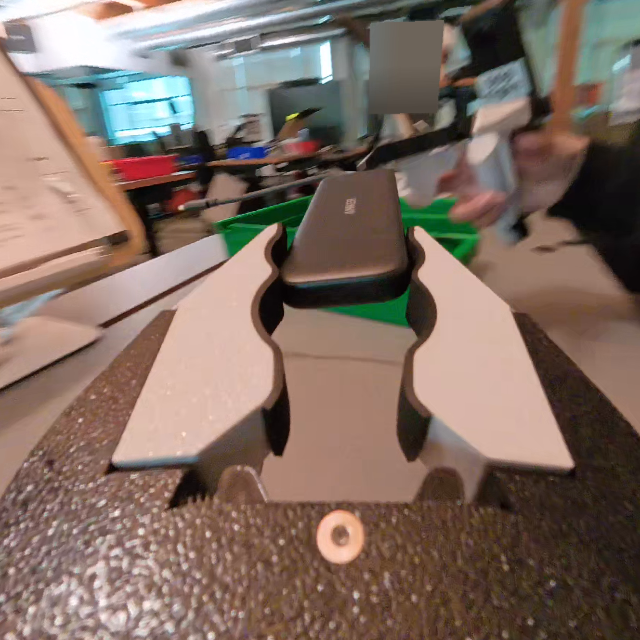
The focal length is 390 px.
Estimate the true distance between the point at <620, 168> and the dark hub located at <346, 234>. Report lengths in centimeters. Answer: Straight line: 31.8 centimeters.
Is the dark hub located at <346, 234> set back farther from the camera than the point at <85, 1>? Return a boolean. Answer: false
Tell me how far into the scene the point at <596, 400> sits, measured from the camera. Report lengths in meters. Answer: It's roughly 0.072 meters from the lens.
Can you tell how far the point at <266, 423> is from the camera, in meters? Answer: 0.074 meters or so.
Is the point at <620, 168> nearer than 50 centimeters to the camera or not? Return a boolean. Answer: true
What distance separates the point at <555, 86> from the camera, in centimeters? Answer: The depth is 306.3 centimeters.
